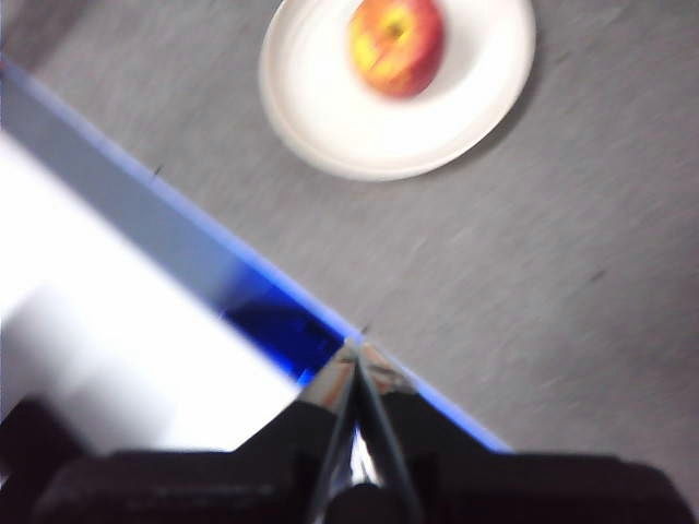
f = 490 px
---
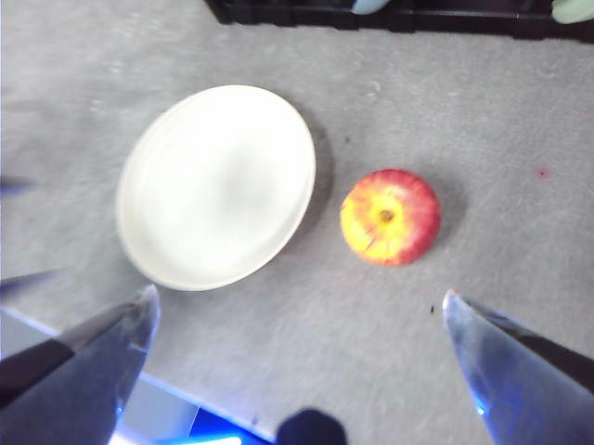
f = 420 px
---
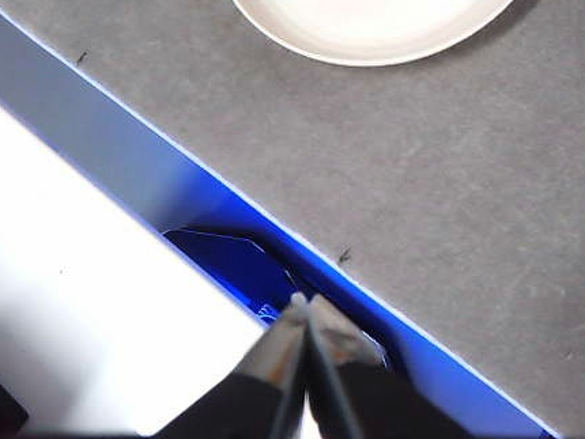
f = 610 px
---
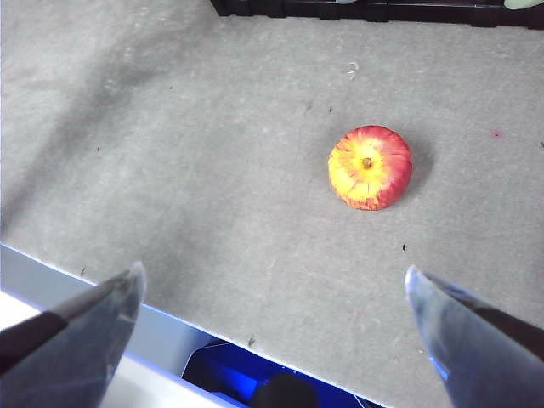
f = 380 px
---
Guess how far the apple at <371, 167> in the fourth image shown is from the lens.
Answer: Roughly 31.3 centimeters.
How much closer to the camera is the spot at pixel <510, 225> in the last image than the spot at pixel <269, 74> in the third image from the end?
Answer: 11.0 centimeters.
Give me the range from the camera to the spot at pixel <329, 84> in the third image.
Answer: Roughly 36.8 centimeters.
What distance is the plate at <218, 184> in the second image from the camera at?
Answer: Roughly 41.1 centimeters.
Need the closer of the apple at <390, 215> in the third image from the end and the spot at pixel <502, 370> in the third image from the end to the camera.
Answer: The spot at pixel <502, 370> in the third image from the end.
